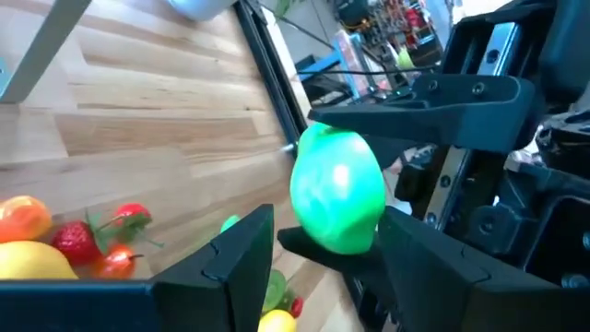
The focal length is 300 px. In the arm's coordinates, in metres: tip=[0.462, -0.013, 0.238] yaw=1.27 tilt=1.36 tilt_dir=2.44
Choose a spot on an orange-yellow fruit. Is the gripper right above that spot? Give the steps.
Orange-yellow fruit: pixel (25, 215)
Where the gripper would land: (315, 223)
Gap right in the picture ≈ -0.036 m
Gap up in the picture ≈ 0.045 m
Picture right, in the arm's axes = (cos(yaw), sin(yaw)) = (cos(1.27), sin(1.27)) = (0.296, 0.955)
Picture up, in the arm's axes = (-sin(yaw), cos(yaw)) = (-0.955, 0.296)
Move = gap right * picture right + gap up * picture up = -0.036 * (0.296, 0.955) + 0.045 * (-0.955, 0.296) = (-0.054, -0.021) m
Target = tip + move = (0.462, -0.013) + (-0.054, -0.021) = (0.408, -0.034) m
Distance to move = sqrt((-0.054)^2 + (-0.021)^2) = 0.058 m
Lined up (within 0.02 m)? 0.058 >= 0.02, so no
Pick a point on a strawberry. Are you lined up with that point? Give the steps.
Strawberry: pixel (75, 243)
Where the gripper would land: (315, 223)
Gap right in the picture ≈ -0.003 m
Gap up in the picture ≈ 0.041 m (as if seen from straight overhead; perspective puts the point's pixel below the landing spot)
Picture right, in the arm's axes = (cos(yaw), sin(yaw)) = (cos(1.27), sin(1.27)) = (0.296, 0.955)
Picture up, in the arm's axes = (-sin(yaw), cos(yaw)) = (-0.955, 0.296)
Move = gap right * picture right + gap up * picture up = -0.003 * (0.296, 0.955) + 0.041 * (-0.955, 0.296) = (-0.040, 0.009) m
Target = tip + move = (0.462, -0.013) + (-0.040, 0.009) = (0.422, -0.004) m
Distance to move = sqrt((-0.040)^2 + 0.009^2) = 0.041 m
Lined up (within 0.02 m)? 0.041 >= 0.02, so no
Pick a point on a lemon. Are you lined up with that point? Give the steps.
Lemon: pixel (31, 261)
Where the gripper would land: (315, 223)
Gap right in the picture ≈ -0.021 m
Gap up in the picture ≈ 0.018 m (as if seen from straight overhead; perspective puts the point's pixel below the landing spot)
Picture right, in the arm's axes = (cos(yaw), sin(yaw)) = (cos(1.27), sin(1.27)) = (0.296, 0.955)
Picture up, in the arm's axes = (-sin(yaw), cos(yaw)) = (-0.955, 0.296)
Move = gap right * picture right + gap up * picture up = -0.021 * (0.296, 0.955) + 0.018 * (-0.955, 0.296) = (-0.023, -0.015) m
Target = tip + move = (0.462, -0.013) + (-0.023, -0.015) = (0.439, -0.028) m
Distance to move = sqrt((-0.023)^2 + (-0.015)^2) = 0.027 m
Lined up (within 0.02 m)? 0.027 >= 0.02, so no
